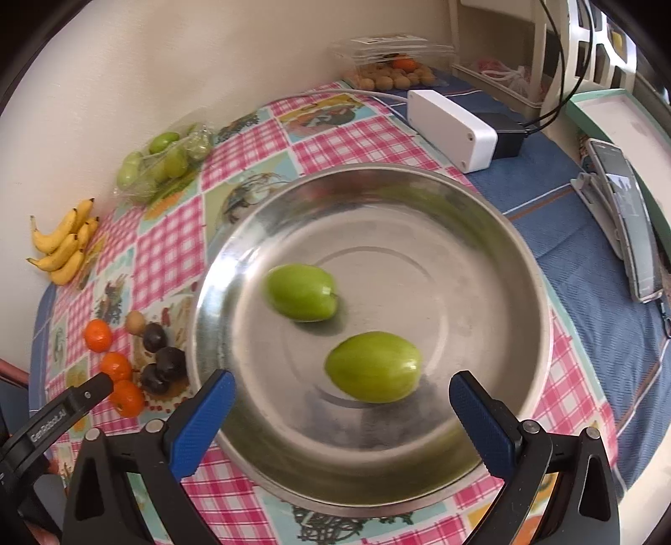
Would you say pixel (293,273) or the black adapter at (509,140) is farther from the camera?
the black adapter at (509,140)

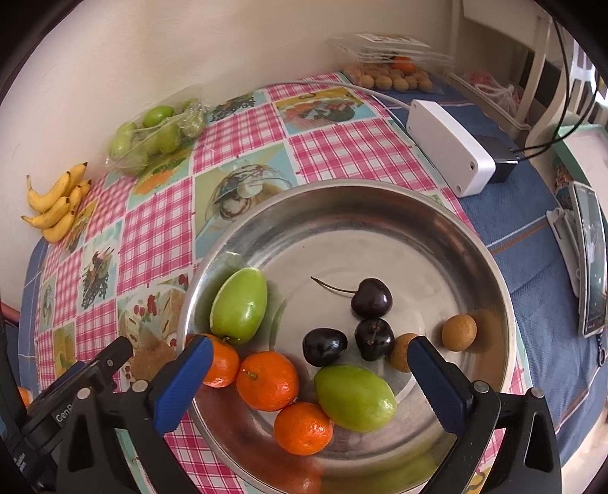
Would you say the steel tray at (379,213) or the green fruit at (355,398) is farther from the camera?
the steel tray

